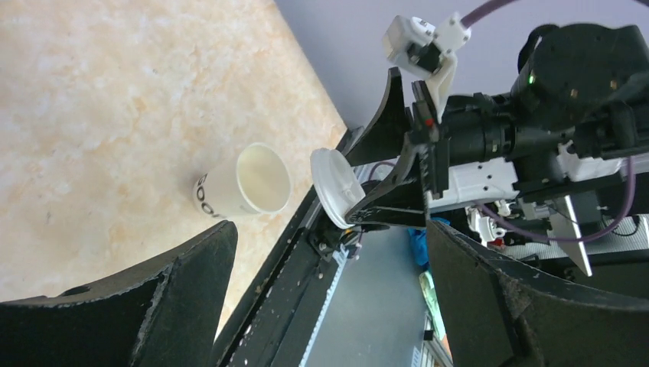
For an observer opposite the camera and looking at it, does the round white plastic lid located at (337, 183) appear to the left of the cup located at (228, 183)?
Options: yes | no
yes
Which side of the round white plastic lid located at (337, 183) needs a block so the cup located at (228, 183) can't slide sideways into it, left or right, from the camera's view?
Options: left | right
left
